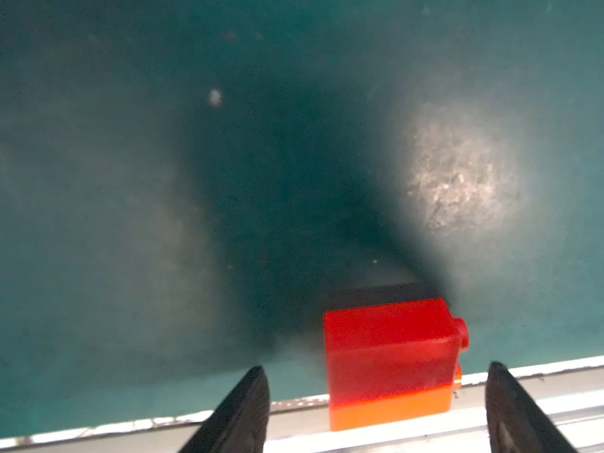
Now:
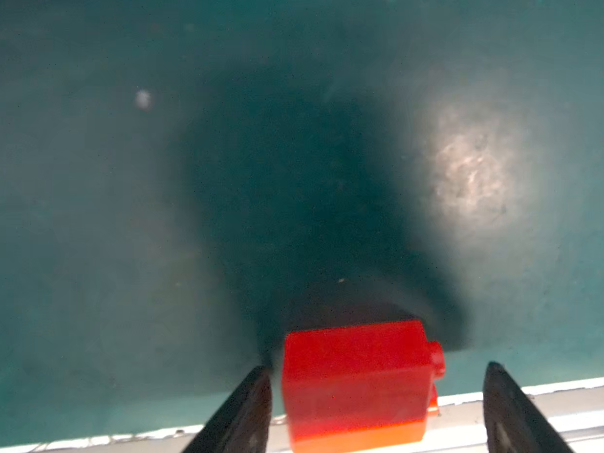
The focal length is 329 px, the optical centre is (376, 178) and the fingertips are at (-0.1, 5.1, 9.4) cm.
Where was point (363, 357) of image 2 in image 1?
[396, 330]
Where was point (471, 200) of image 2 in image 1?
[490, 186]
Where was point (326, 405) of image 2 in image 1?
[364, 373]
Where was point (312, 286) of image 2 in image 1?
[349, 266]
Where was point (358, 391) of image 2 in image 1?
[393, 360]
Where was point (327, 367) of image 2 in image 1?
[364, 338]
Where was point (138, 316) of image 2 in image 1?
[192, 298]
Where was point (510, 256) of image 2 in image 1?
[524, 238]
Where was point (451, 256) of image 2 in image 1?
[471, 239]
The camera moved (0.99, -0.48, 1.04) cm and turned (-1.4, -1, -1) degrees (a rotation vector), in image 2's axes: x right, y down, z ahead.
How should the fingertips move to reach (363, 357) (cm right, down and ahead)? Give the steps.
Match in image 1: (396, 330)
Lens distortion: small
Corrected for the turn = (396, 330) rotated by (1.4, 1, 1) degrees = (399, 321)
Disparity in x = 399 - 363 = 36 px
Pixels from centre = 399 - 376 = 23 px
Depth = (focal length · move right - pixels from centre · move ahead) / disparity = (329 · 0.99 - 23 · 1.04) / 36 = (325.71 - 23.92) / 36 = 301.79 / 36 = 8.4 cm
Right of the camera ≈ -0.3 cm
Down from the camera ≈ 4.2 cm
From the fingertips = (right, down, depth) - fingertips = (-0.3, 4.2, 8.4) - (-0.1, 5.1, 9.4) = (-0.2, -0.9, -1.0) cm
Between the fingers? maybe
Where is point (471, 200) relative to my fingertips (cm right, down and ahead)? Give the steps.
Match in image 1: (490, 186)
Lens distortion: small
Corrected for the turn = (490, 186) rotated by (1.4, 1, 1) degrees = (496, 180)
Disparity in x = 496 - 471 = 25 px
Pixels from centre = 496 - 376 = 120 px
Depth = (focal length · move right - pixels from centre · move ahead) / disparity = (329 · 0.99 - 120 · 1.04) / 25 = (325.71 - 124.8) / 25 = 200.91 / 25 = 8.0 cm
Right of the camera = (x - centre x) · depth / focal length = (471 - 376) · 8.0 / 329 = 2.3 cm
Down from the camera = (y - centre y) · depth / focal length = (200 - 178) · 8.0 / 329 = 0.5 cm
From the fingertips = (right, down, depth) - fingertips = (2.3, 0.5, 8.0) - (-0.1, 5.1, 9.4) = (2.4, -4.6, -1.4) cm
Between the fingers? no
